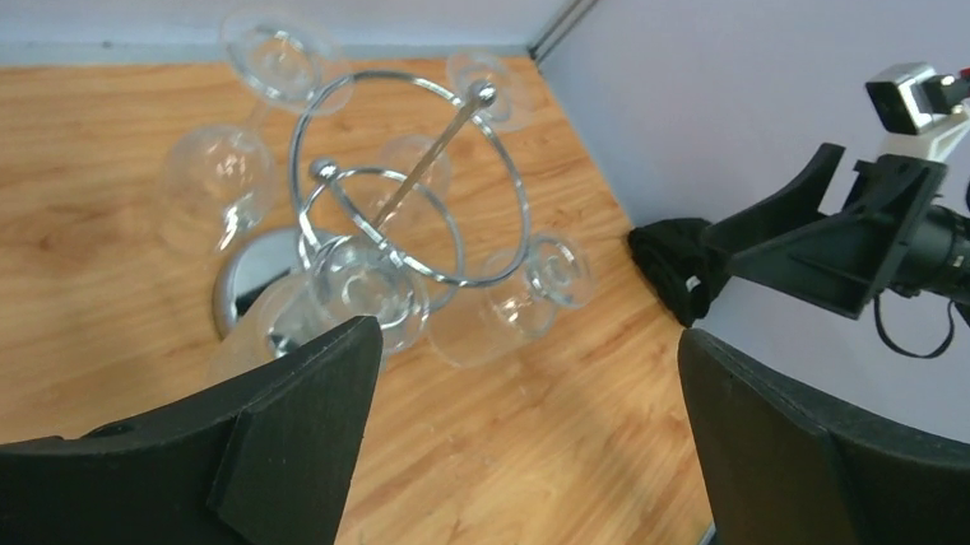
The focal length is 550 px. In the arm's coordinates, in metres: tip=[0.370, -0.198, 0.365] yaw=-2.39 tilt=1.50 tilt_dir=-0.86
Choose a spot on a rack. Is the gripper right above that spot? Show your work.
Rack: pixel (412, 180)
Where the gripper would land: (242, 517)
Gap right in the image ≈ 0.001 m
Gap up in the image ≈ 0.150 m
Image right, in the arm's axes = (cos(yaw), sin(yaw)) = (cos(-2.39), sin(-2.39)) = (-0.731, -0.683)
Image up, in the arm's axes = (-sin(yaw), cos(yaw)) = (0.683, -0.731)
Move = gap right × image right + gap up × image up = 0.001 × (-0.731, -0.683) + 0.150 × (0.683, -0.731) = (0.102, -0.110) m
New position = tip + move = (0.370, -0.198) + (0.102, -0.110) = (0.472, -0.308) m
Distance to move = √(0.102² + (-0.110)²) = 0.150 m
Lined up (within 0.02 m)? 0.150 ≥ 0.02, so no
